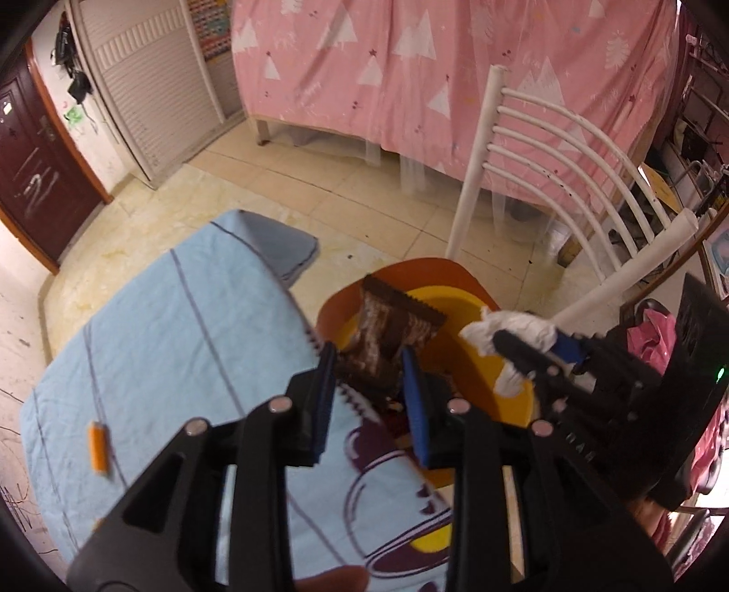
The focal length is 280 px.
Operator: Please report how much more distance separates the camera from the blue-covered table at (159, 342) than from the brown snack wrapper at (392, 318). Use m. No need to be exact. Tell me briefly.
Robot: Around 0.08 m, I think.
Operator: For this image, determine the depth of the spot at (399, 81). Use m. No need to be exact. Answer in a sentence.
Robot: That's 0.92 m.
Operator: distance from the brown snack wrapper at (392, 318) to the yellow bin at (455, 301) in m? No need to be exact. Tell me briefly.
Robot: Around 0.25 m, point to point.
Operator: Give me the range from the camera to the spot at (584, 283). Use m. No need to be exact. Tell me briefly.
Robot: Roughly 1.09 m.
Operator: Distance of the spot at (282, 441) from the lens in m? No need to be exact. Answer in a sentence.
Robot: It's 0.07 m away.
